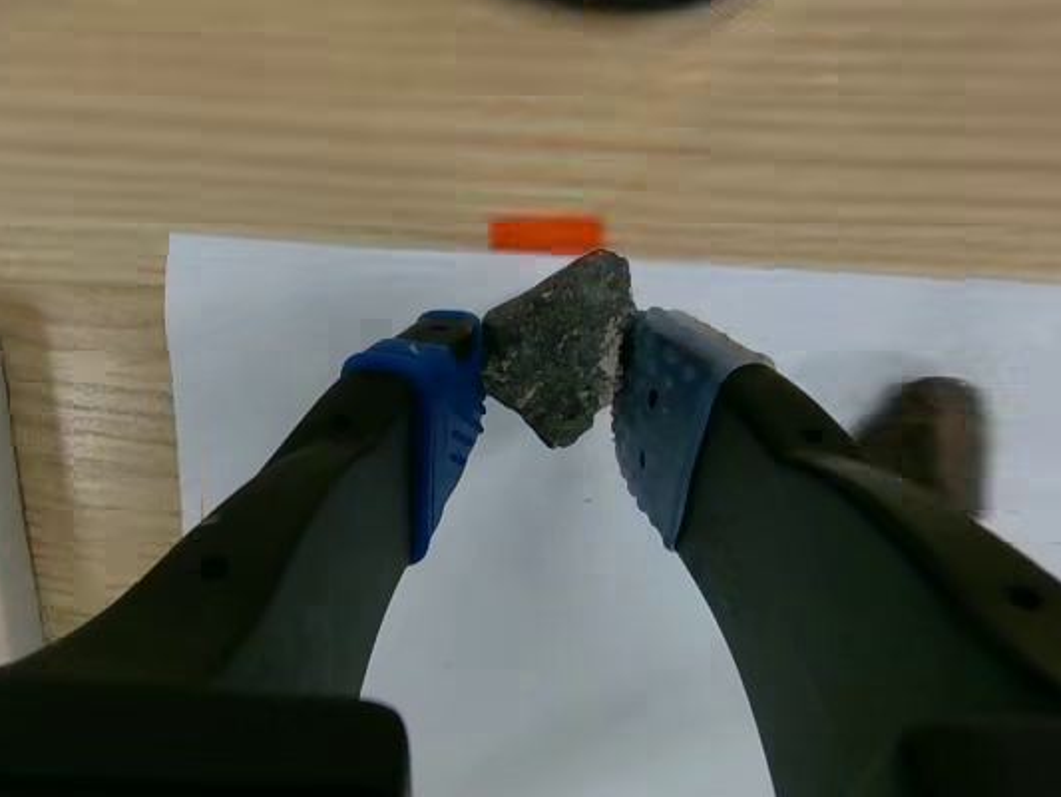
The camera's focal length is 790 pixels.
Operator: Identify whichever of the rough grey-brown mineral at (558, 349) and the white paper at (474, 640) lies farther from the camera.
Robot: white paper
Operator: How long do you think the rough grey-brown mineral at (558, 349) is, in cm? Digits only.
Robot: 3.3
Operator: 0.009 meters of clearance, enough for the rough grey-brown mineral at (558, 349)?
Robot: no
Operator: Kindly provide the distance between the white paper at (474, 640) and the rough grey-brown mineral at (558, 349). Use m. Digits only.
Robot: 0.067
